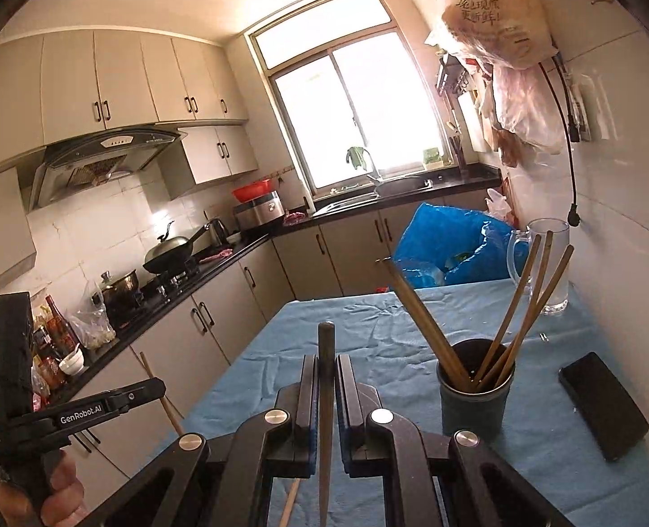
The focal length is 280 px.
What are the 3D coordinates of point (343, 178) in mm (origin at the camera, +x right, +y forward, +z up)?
(156, 2169, 690)

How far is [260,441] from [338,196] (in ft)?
6.97

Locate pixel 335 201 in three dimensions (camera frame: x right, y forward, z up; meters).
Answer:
(0.088, 2.131, 0.486)

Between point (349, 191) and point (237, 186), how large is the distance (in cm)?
101.9

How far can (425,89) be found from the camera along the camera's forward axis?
158.5 centimetres

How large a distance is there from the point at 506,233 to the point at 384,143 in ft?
4.96

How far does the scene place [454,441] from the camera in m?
0.06

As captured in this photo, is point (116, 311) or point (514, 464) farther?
point (116, 311)

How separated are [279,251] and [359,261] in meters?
0.54

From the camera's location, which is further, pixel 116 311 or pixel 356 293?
pixel 356 293

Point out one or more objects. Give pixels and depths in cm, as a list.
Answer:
- dark holder [475, 411]: 20.2 cm

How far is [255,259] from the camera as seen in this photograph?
5.369ft

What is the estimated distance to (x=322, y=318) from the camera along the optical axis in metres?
0.62

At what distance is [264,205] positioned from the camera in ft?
5.67

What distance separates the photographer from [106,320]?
0.83 m

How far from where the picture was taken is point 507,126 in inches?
20.23

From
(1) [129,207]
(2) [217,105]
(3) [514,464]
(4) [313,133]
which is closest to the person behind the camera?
(3) [514,464]

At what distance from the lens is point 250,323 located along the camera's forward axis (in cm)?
149.1
